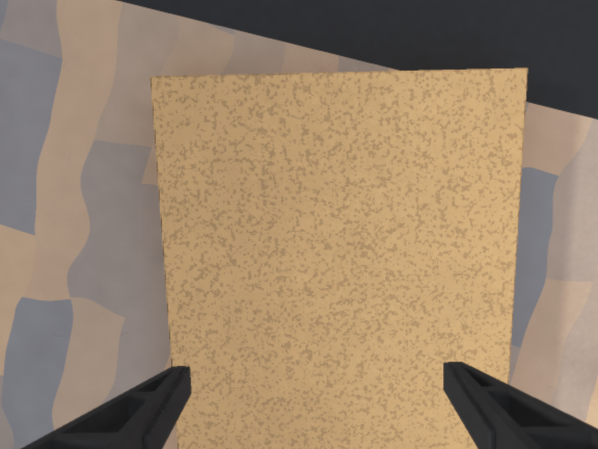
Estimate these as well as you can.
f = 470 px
Give me the range from the camera to the spot at pixel (397, 442). Give it in cm. 24 cm
how far apart the spot at pixel (397, 442) and the box @ (336, 264)
Give it in cm. 10 cm
how far away is the spot at pixel (572, 77) from the spot at pixel (536, 386)
Give it in cm. 16 cm
The box @ (336, 264) — depth, in cm? 22 cm
